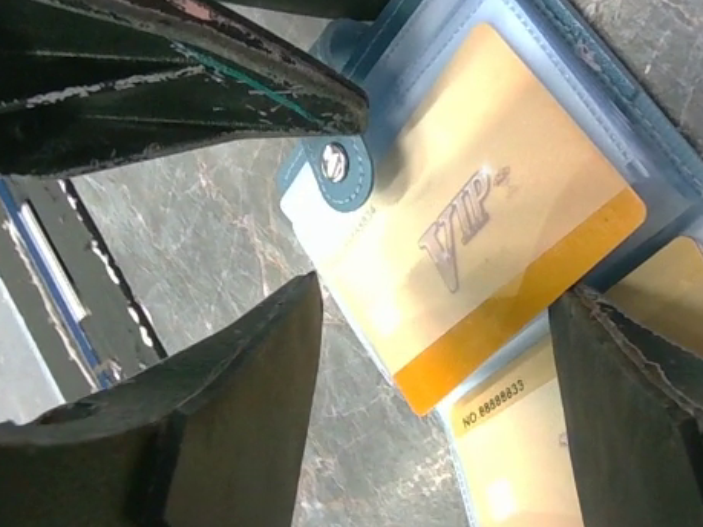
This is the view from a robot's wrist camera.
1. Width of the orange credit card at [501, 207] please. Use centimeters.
5.2
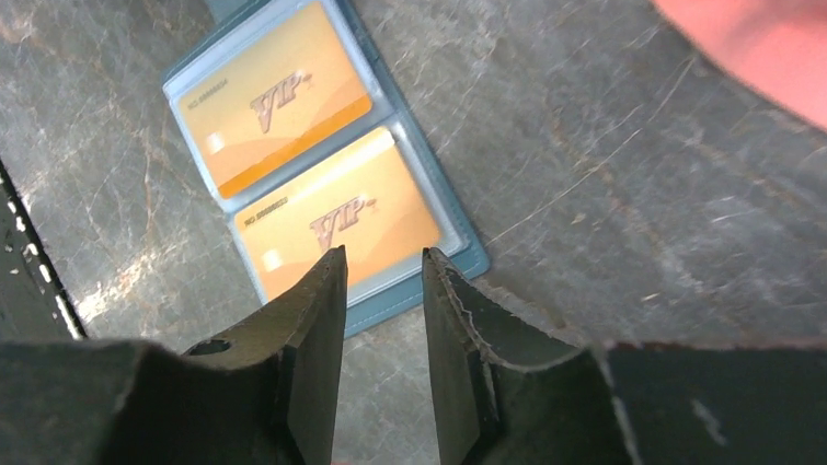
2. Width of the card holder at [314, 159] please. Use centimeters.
9.8
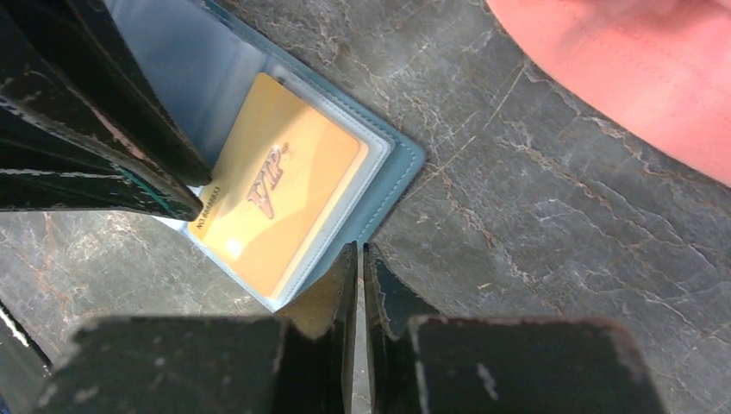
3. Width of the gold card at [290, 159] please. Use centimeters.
5.6
